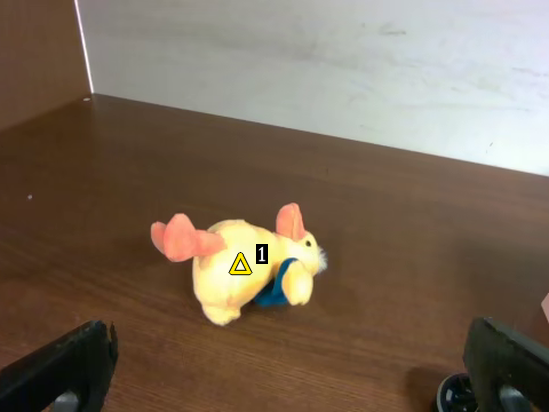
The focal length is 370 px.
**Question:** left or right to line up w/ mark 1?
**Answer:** Left.

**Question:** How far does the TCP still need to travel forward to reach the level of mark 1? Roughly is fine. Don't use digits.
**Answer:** Fifteen centimetres.

